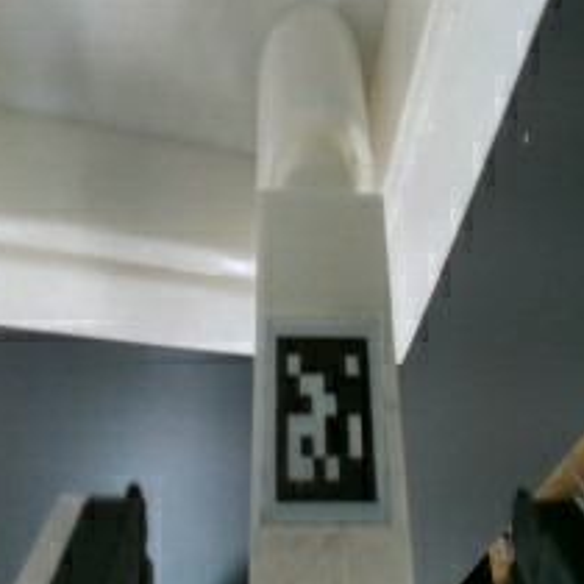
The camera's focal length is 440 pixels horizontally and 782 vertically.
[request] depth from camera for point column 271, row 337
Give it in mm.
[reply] Approximately 95 millimetres
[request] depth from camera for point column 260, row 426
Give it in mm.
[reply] Approximately 91 millimetres
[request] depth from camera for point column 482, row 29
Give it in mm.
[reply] Approximately 103 millimetres
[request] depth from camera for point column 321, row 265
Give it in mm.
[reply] Approximately 101 millimetres
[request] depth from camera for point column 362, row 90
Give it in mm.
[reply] Approximately 129 millimetres
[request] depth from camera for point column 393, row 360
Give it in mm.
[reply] Approximately 96 millimetres
